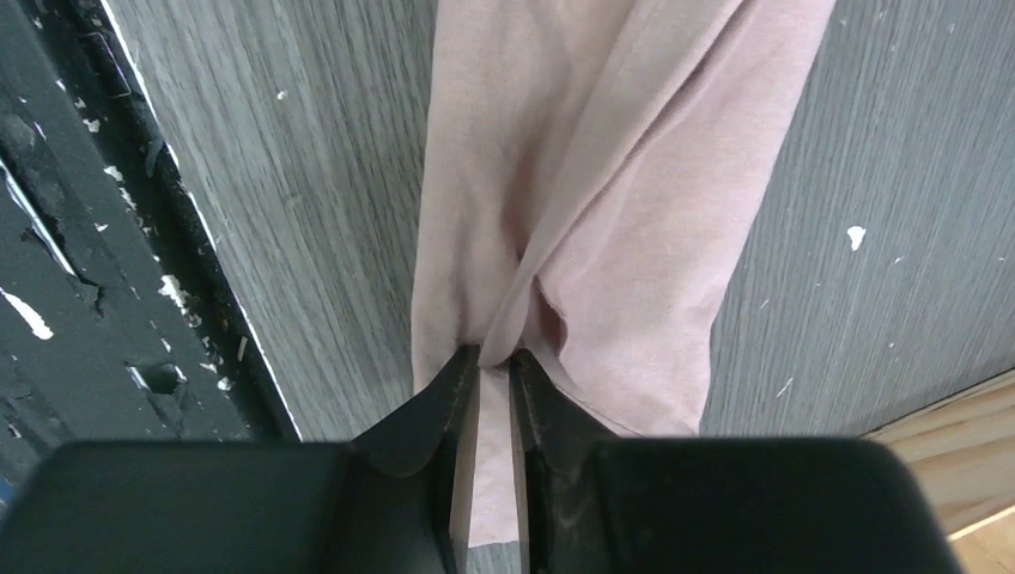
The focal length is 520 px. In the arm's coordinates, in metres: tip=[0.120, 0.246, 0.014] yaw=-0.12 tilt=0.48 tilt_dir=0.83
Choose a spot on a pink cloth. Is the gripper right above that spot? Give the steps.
Pink cloth: at (611, 104)
Going straight down, the gripper lands at: (490, 356)
Error right in the picture ≈ 0.028 m
Error up in the picture ≈ 0.069 m
Picture right, in the arm's axes = (cos(yaw), sin(yaw)) = (cos(-0.12), sin(-0.12)) = (0.993, -0.120)
Picture up, in the arm's axes = (-sin(yaw), cos(yaw)) = (0.120, 0.993)
Move = error right × picture right + error up × picture up = 0.028 × (0.993, -0.120) + 0.069 × (0.120, 0.993) = (0.036, 0.065) m
Goal = tip + move = (0.120, 0.246) + (0.036, 0.065) = (0.156, 0.311) m
Length of the move = √(0.036² + 0.065²) = 0.074 m
Lined up (within 0.02 m)? 0.074 ≥ 0.02, so no
